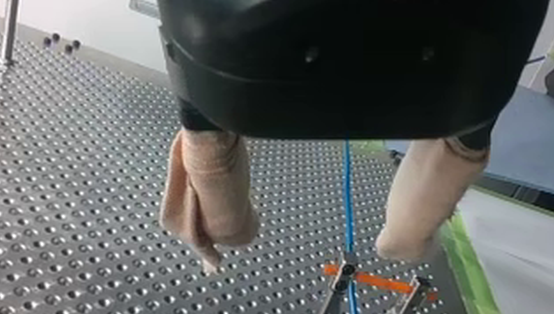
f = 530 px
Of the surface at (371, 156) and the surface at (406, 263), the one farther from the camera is the surface at (371, 156).
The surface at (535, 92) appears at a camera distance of 127.4 centimeters.
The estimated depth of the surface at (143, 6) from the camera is 120.8 centimeters.
